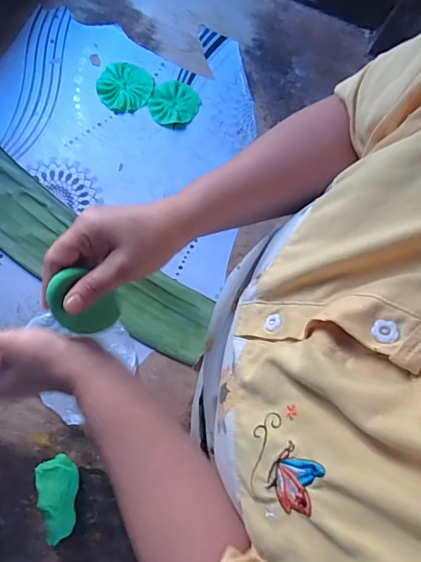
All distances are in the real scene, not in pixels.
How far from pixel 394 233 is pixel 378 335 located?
5.7 centimetres

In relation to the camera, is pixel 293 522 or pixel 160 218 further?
pixel 160 218

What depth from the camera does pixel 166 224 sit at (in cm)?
32.1

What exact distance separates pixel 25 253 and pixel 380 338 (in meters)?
0.45

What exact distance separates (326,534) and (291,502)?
24 mm

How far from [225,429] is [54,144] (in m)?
0.45

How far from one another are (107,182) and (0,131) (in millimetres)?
162

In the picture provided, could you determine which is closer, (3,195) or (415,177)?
(415,177)

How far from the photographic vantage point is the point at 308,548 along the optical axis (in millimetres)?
208

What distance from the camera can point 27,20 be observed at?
58.1 centimetres

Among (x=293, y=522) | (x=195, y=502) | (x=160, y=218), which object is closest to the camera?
(x=293, y=522)

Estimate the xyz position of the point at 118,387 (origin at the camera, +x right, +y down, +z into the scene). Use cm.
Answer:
(-7.1, 7.9, 32.0)

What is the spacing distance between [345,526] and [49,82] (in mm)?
623

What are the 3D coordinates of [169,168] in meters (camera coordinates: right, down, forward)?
(-0.060, -0.154, 0.579)

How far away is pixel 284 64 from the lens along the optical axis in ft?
2.06

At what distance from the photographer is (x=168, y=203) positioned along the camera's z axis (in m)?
0.33

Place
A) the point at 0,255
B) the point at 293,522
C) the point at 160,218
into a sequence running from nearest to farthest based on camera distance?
the point at 293,522
the point at 160,218
the point at 0,255

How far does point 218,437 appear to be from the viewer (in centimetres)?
30.1

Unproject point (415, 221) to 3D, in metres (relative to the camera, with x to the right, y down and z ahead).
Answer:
(0.104, -0.031, 0.234)

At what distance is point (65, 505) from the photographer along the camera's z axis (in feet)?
1.47

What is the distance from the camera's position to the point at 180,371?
1.719 ft

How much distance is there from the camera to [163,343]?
0.53 m

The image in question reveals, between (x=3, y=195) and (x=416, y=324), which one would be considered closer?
(x=416, y=324)
